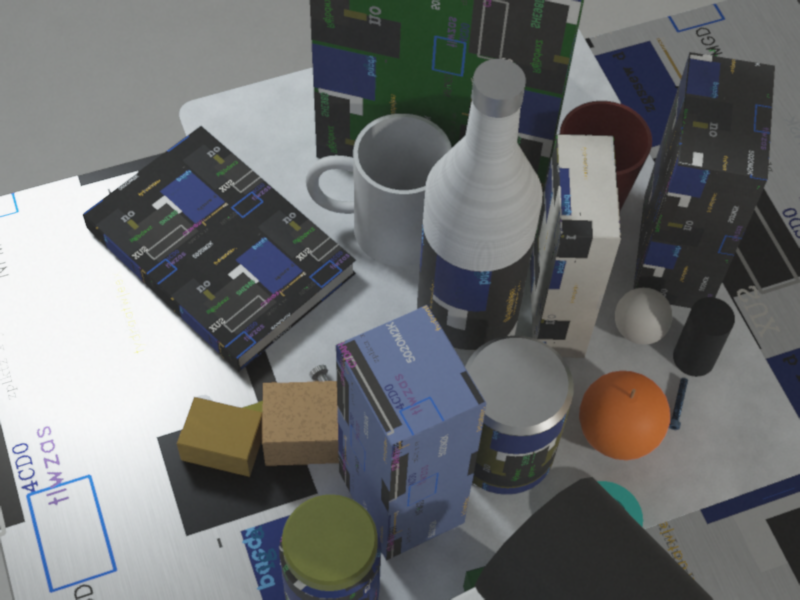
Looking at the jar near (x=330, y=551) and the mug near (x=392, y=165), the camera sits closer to the jar.
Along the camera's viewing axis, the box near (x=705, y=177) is 0.934 metres out.
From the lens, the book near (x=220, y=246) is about 1.072 metres away.
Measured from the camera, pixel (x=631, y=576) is 0.501 metres away.
